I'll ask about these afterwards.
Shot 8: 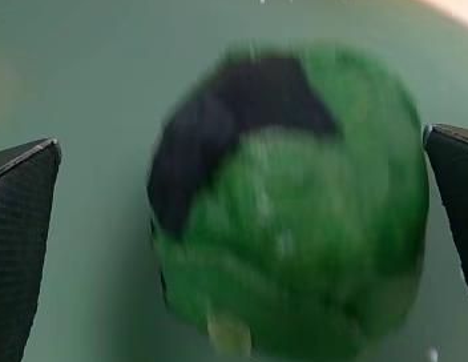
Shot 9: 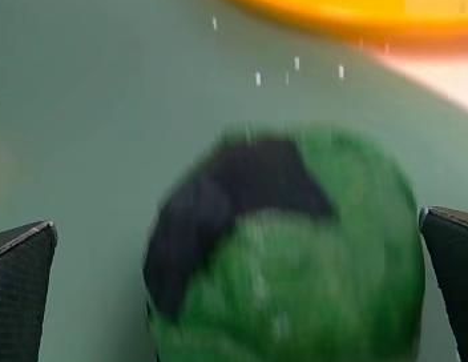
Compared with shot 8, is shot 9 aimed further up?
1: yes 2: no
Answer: 1: yes
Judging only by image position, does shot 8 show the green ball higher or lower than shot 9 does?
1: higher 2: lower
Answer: 1: higher
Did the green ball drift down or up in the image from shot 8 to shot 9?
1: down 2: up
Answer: 1: down
